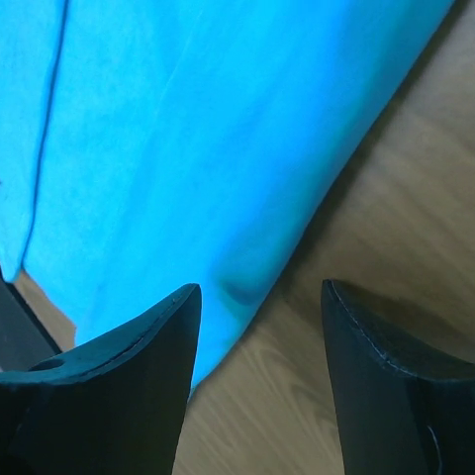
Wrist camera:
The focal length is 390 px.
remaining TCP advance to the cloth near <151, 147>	5.9 centimetres
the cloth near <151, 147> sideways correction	Left 4.8 centimetres
